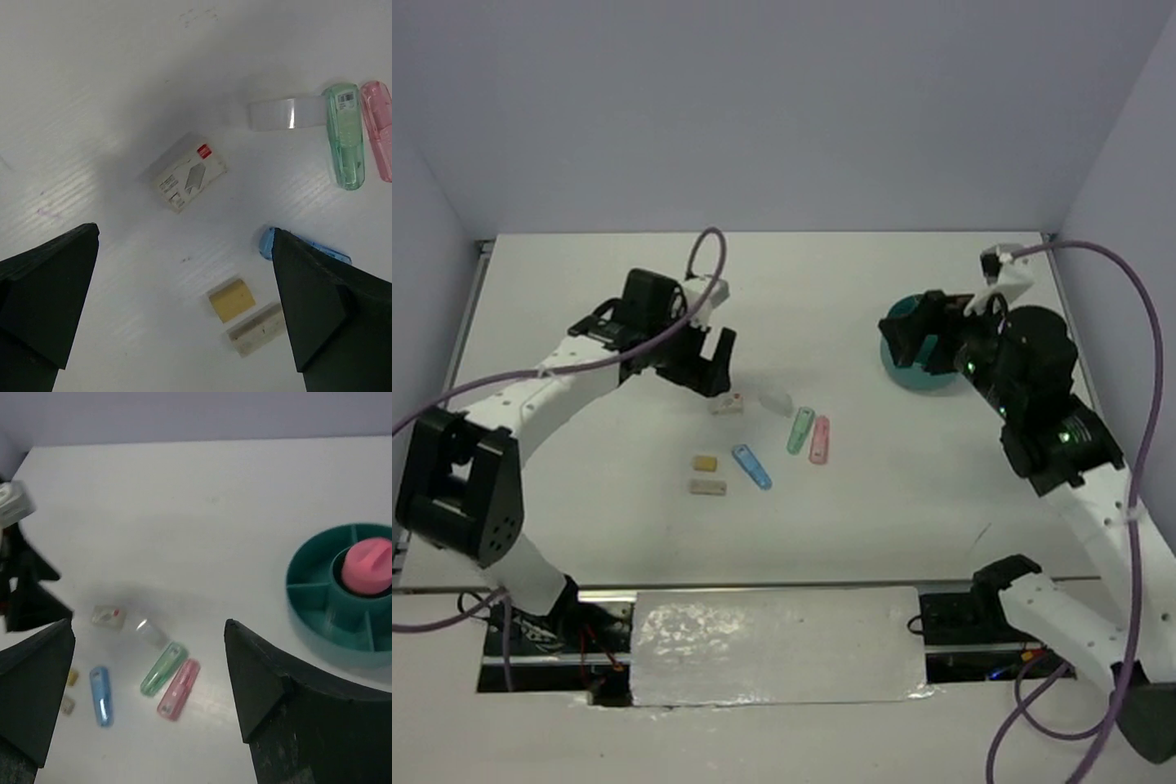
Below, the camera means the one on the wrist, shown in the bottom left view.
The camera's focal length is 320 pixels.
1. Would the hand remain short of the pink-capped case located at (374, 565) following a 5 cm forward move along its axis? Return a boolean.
true
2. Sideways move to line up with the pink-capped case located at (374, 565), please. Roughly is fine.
19 cm to the right
